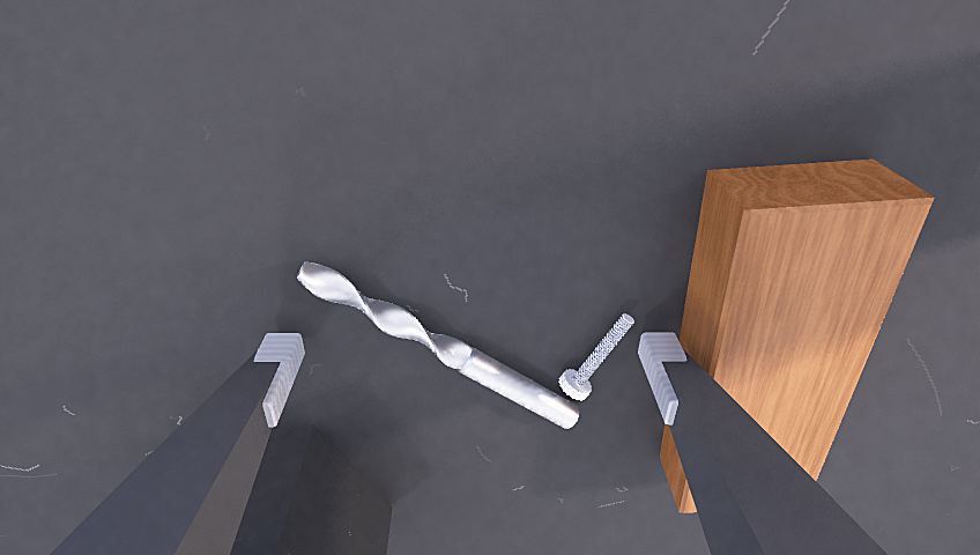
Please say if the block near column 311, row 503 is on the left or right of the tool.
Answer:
left
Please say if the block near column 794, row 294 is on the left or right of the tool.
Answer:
right
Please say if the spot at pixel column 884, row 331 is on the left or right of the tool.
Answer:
right
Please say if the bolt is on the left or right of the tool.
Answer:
right
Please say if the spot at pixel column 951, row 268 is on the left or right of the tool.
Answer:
right
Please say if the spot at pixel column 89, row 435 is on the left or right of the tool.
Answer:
left
